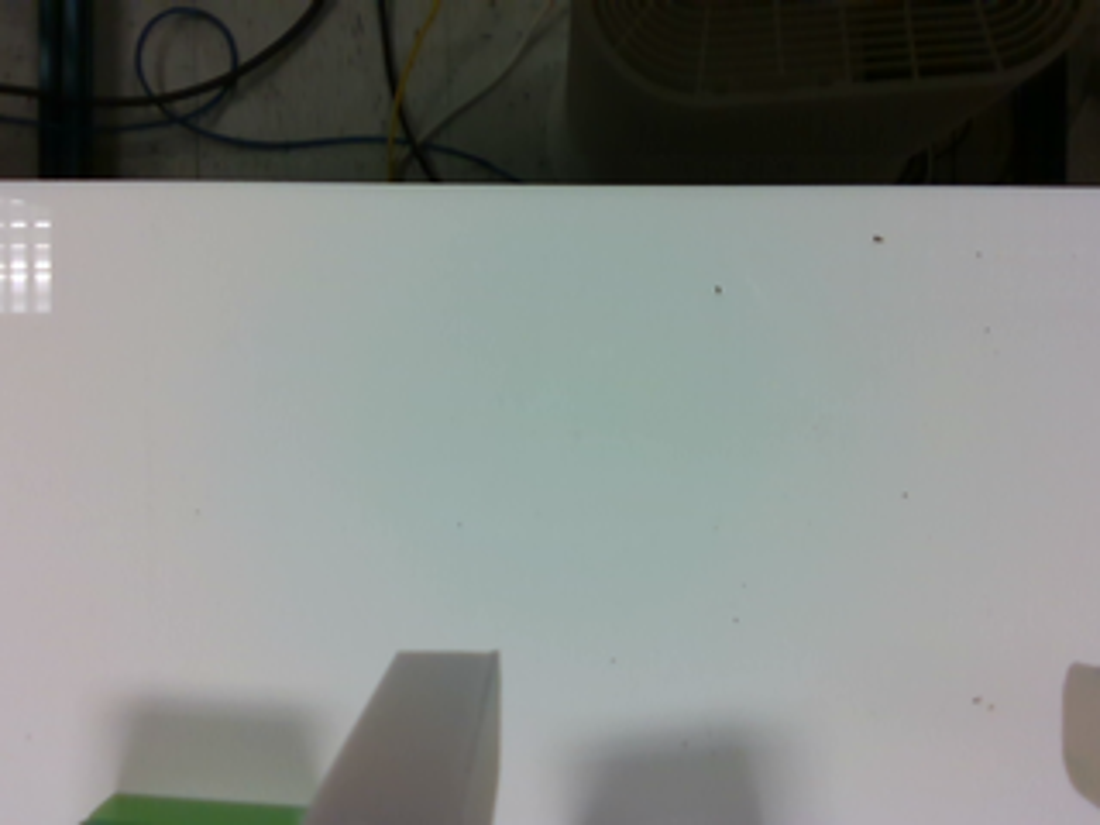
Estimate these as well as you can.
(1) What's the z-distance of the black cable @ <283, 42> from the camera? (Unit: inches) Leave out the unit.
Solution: 49.3
